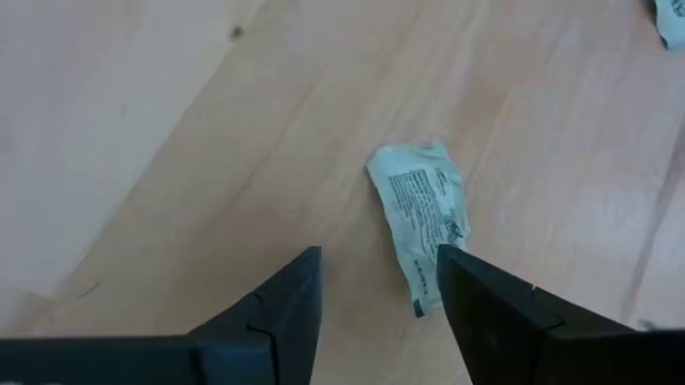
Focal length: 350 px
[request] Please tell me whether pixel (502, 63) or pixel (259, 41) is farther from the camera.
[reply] Pixel (502, 63), I'd say.
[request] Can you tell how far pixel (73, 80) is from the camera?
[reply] The depth is 3.9 in.
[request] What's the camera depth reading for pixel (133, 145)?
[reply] Somewhere near 4.1 in.
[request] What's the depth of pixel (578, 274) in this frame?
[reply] Around 6.1 in.
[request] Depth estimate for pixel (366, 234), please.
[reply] Roughly 4.9 in.
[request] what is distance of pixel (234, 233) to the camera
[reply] 4.4 in or so.
